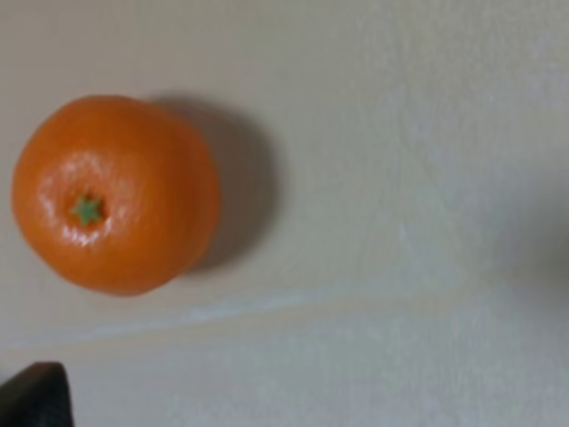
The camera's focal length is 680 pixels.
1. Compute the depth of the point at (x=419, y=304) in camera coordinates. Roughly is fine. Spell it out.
twenty-nine centimetres
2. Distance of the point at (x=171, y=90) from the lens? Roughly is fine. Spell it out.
twenty-nine centimetres
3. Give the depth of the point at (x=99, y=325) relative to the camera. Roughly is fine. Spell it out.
thirty-one centimetres
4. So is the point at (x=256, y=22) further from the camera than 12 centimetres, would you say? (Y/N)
Y
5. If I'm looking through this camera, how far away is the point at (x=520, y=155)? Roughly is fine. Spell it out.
twenty-eight centimetres
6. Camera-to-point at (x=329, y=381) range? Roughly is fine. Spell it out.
thirty centimetres
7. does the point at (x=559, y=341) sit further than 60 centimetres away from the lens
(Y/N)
N
